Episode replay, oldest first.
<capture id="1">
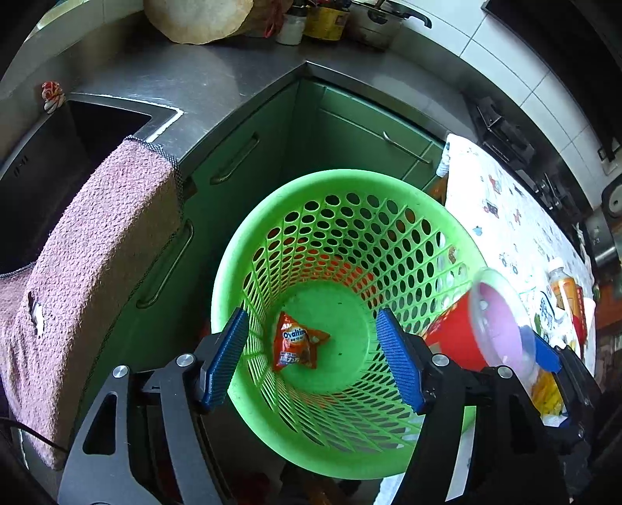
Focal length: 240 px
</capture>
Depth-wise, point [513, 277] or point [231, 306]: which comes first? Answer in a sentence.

Between point [231, 306] and point [513, 277], the nearer to the camera turns out to be point [231, 306].

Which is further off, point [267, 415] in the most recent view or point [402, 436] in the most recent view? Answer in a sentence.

Between point [267, 415] in the most recent view and point [402, 436] in the most recent view, the one lying at greater depth is point [402, 436] in the most recent view.

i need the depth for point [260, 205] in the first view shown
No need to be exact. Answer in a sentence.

Measured from the camera, point [260, 205] in the first view shown is 0.17 meters away.

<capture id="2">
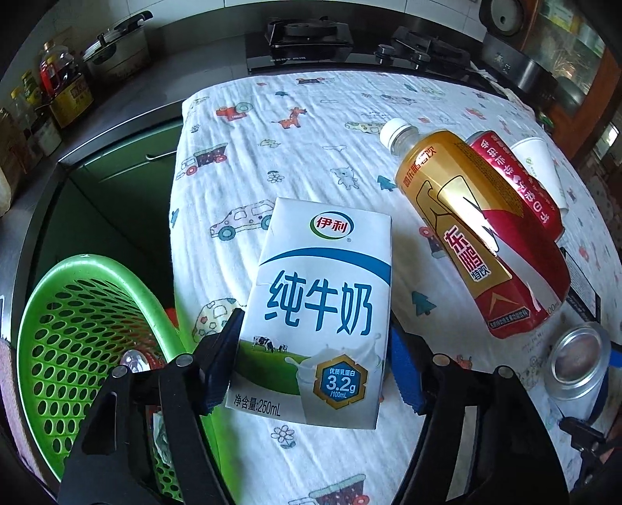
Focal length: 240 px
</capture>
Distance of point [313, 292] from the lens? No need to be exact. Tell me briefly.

Along the camera's viewing axis, point [313, 292] is 0.10 meters out.

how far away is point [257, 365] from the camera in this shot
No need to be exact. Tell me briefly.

Point [257, 365] appears at a camera distance of 0.09 meters.

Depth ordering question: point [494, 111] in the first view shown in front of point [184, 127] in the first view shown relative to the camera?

No.

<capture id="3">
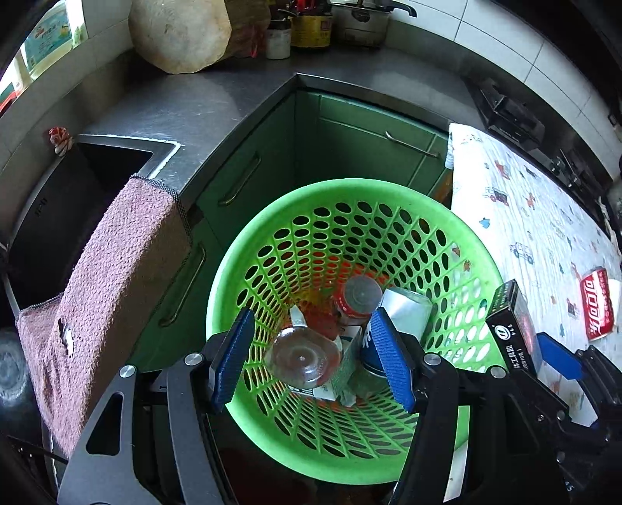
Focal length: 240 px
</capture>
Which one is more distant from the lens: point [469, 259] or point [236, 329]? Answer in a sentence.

Between point [469, 259] and point [236, 329], the greater distance from the camera belongs to point [469, 259].

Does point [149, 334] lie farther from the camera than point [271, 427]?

Yes.

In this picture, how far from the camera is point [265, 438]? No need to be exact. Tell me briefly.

The camera is separated from point [265, 438] by 0.12 meters.

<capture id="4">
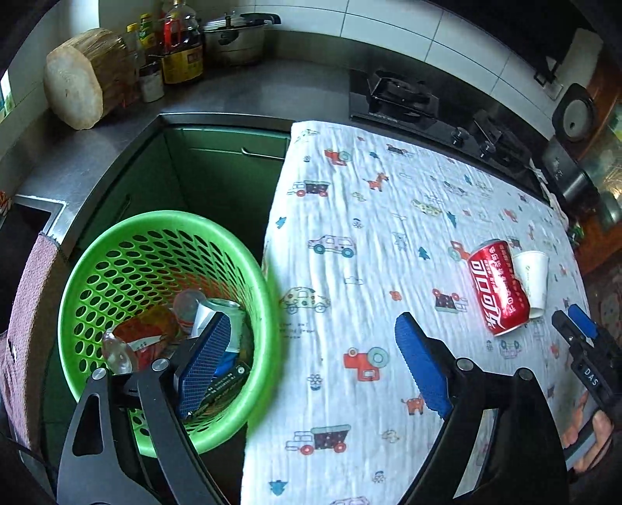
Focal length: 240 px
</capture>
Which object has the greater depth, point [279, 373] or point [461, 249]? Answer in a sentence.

Comparing point [279, 373] with point [461, 249], the object at greater depth is point [461, 249].

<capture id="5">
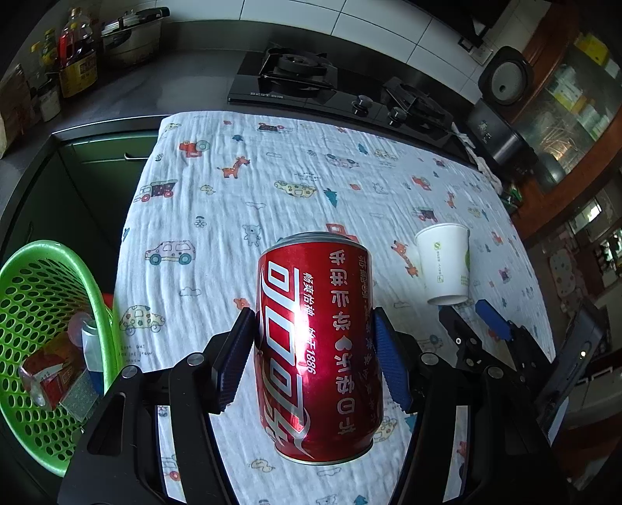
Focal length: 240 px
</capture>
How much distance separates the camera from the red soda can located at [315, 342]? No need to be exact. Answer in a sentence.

The red soda can located at [315, 342] sits 0.09 meters from the camera.

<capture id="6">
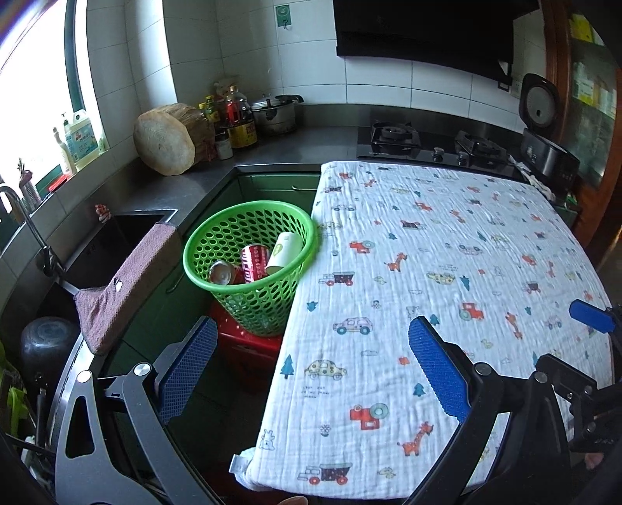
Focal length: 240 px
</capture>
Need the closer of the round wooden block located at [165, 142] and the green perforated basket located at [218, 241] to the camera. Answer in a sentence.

Between the round wooden block located at [165, 142] and the green perforated basket located at [218, 241], the one that comes first in depth is the green perforated basket.

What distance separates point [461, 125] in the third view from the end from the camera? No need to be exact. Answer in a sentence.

Looking through the camera, point [461, 125] in the third view from the end is about 0.59 meters away.

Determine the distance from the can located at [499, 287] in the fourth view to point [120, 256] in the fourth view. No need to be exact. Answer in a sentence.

The distance of the can located at [499, 287] in the fourth view from point [120, 256] in the fourth view is about 0.46 meters.

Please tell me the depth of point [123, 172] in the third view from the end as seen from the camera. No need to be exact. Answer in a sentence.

From where the picture was taken, point [123, 172] in the third view from the end is about 0.35 meters away.

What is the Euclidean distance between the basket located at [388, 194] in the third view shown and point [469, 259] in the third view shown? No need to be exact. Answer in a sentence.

The basket located at [388, 194] in the third view shown and point [469, 259] in the third view shown are 0.11 meters apart.

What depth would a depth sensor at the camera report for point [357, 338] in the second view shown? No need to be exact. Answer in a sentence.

Point [357, 338] in the second view shown lies at roughly 0.09 meters from the camera.

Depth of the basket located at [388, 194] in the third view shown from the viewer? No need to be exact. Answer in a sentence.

The photo places the basket located at [388, 194] in the third view shown at a depth of 0.23 meters.

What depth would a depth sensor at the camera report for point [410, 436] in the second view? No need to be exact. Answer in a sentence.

The depth of point [410, 436] in the second view is 0.10 meters.

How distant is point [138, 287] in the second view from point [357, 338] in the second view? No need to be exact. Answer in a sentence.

Taking depth into account, point [357, 338] in the second view and point [138, 287] in the second view are 0.14 meters apart.

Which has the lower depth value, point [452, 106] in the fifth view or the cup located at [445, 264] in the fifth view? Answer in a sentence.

Of point [452, 106] in the fifth view and the cup located at [445, 264] in the fifth view, the one in front from the camera's view is the cup located at [445, 264] in the fifth view.

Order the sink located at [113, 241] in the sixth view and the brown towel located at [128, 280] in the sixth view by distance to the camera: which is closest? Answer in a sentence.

In the depth comparison of the sink located at [113, 241] in the sixth view and the brown towel located at [128, 280] in the sixth view, the closer one is the brown towel.

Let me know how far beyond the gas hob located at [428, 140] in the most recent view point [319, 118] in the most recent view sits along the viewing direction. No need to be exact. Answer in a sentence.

Measured from the camera, point [319, 118] in the most recent view sits behind the gas hob located at [428, 140] in the most recent view by 0.19 meters.

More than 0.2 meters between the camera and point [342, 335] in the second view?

No.

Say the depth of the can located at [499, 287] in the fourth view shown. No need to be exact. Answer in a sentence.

Looking through the camera, the can located at [499, 287] in the fourth view shown is about 0.21 meters away.

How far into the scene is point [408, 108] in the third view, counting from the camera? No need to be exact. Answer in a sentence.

The z-distance from the camera to point [408, 108] in the third view is 0.39 meters.

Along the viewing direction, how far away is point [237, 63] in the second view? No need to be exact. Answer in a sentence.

Point [237, 63] in the second view appears at a camera distance of 0.36 meters.

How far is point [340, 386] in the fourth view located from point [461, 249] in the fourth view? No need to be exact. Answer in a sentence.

Between point [340, 386] in the fourth view and point [461, 249] in the fourth view, the distance is 0.24 meters.

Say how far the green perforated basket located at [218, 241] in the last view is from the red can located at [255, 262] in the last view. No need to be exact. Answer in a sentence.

A straight line from the green perforated basket located at [218, 241] in the last view to the red can located at [255, 262] in the last view would be 0.13 meters long.

